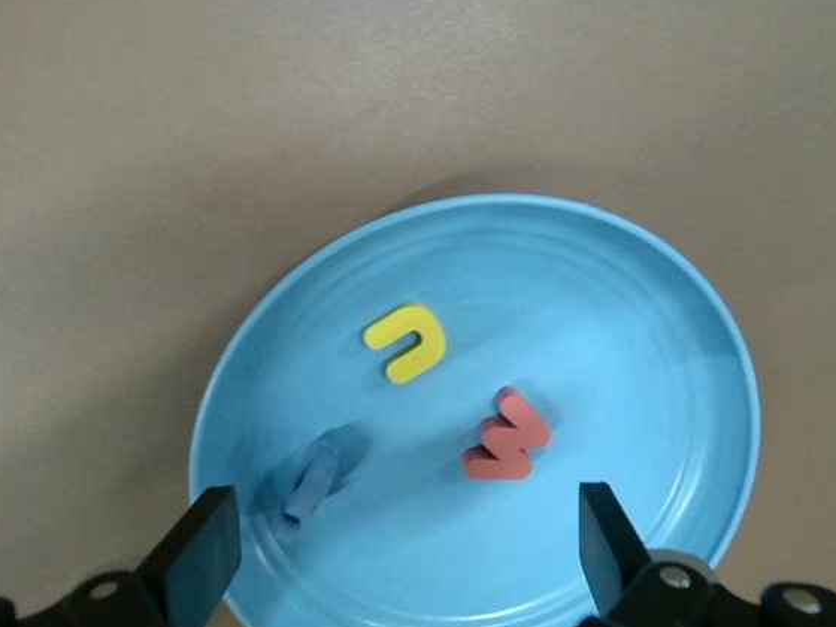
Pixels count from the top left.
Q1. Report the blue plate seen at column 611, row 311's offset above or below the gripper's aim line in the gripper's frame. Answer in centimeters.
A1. It's 4.4 centimeters up in the gripper's frame.

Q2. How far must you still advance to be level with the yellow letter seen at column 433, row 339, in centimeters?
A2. Approx. 3.8 centimeters.

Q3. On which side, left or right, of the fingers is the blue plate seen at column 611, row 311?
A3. Right, I think.

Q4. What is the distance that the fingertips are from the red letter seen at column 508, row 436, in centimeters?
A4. It measures 5.8 centimeters.

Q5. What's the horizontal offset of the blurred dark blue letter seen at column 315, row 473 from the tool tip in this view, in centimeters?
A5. Approximately 3.4 centimeters left.

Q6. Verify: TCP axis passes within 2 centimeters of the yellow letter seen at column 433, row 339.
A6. No.

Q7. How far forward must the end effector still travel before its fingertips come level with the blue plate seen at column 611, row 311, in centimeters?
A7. Roughly 4.7 centimeters ahead of the tips.

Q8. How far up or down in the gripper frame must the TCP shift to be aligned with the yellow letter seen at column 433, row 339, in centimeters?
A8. Move the gripper 3.6 centimeters up.

